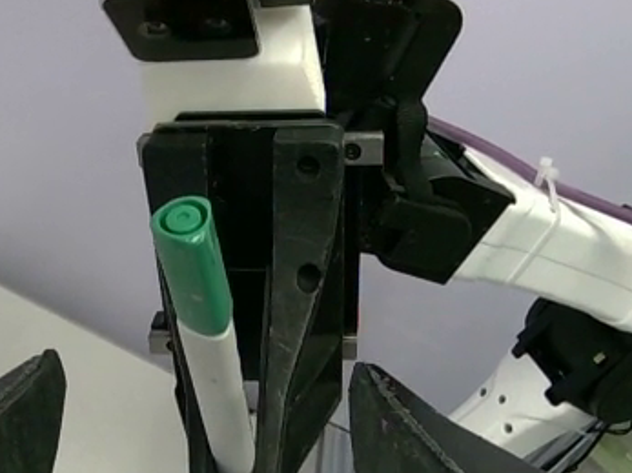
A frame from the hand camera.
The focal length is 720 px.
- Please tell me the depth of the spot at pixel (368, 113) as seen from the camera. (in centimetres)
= 30.9
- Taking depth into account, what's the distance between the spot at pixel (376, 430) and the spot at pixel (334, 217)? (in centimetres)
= 10.6
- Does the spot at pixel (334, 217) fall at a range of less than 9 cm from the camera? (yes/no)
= no
